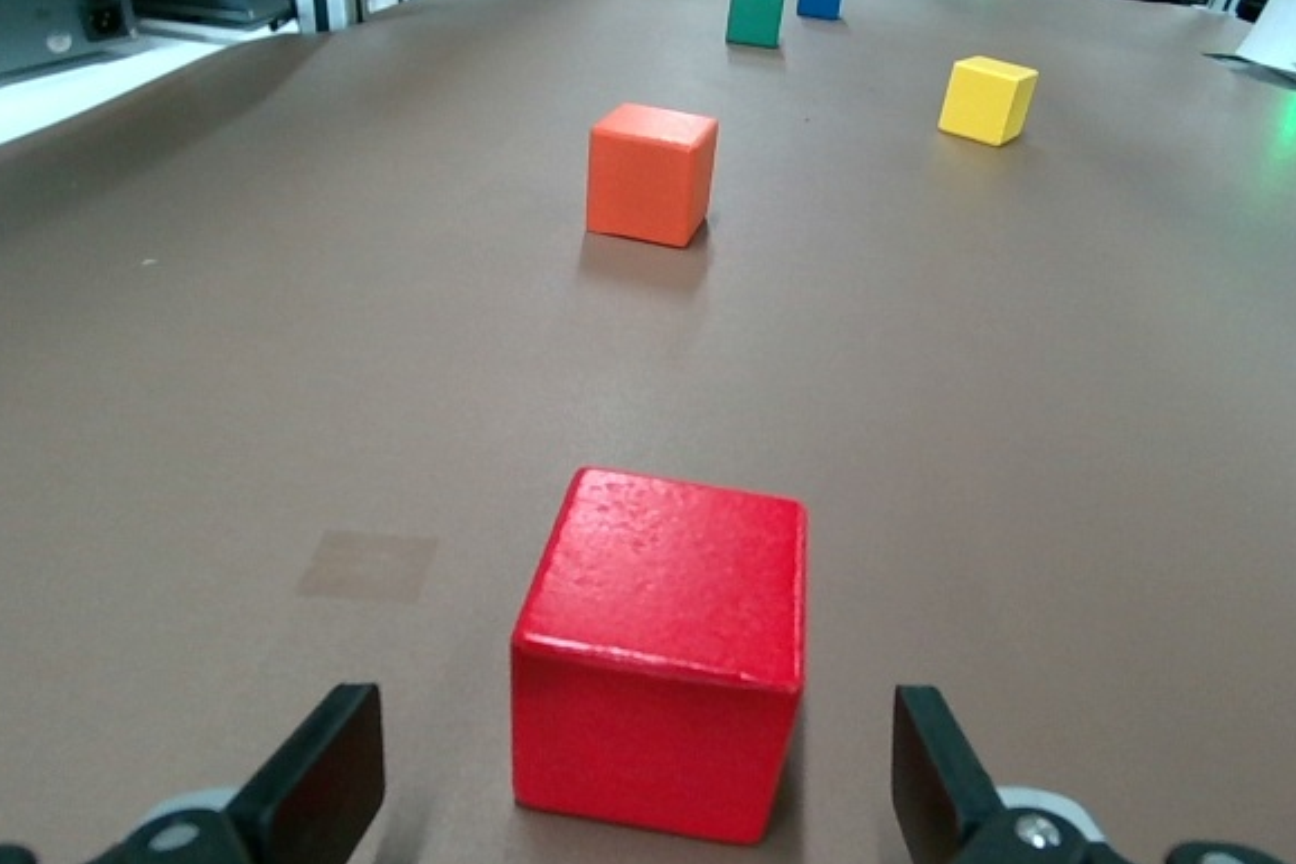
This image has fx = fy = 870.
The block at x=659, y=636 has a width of 5 cm.
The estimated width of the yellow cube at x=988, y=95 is 6 cm.
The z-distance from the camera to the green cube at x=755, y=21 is 82 cm.
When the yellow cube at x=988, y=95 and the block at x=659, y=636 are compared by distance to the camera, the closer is the block.
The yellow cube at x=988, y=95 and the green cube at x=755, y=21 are 29 cm apart.
